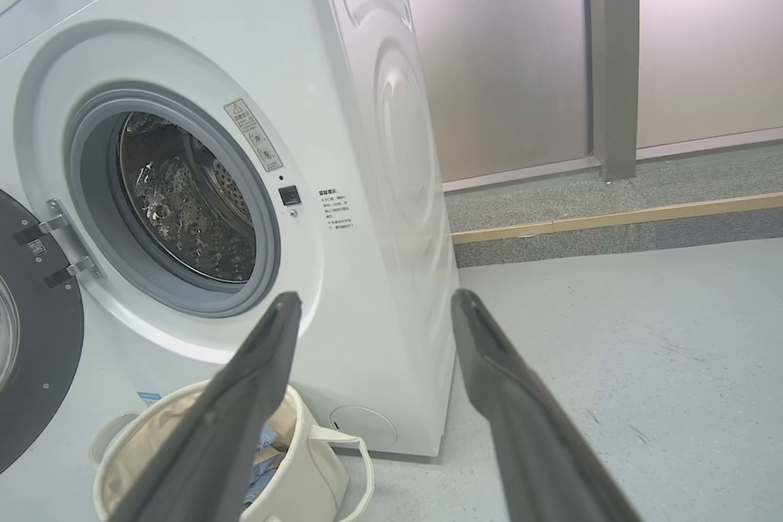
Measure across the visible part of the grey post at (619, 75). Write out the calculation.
Actual size ≈ 12.5 cm
Endpoints: (590, 76), (638, 75)
Apparent size = sqrt((638 - 590)^2 + (76 - 75)^2) = 48 px
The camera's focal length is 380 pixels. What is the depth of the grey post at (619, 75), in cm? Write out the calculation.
Depth = focal length * actual size / apparent size = 380 * 12.5 / 48 = 99.0 cm
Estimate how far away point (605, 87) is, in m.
1.04
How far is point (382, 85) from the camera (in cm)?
48.4
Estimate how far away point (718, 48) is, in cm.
98.9
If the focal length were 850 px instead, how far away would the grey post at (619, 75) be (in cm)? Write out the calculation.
Depth = focal length * actual size / apparent size = 850 * 12.5 / 48 = 221.4 cm
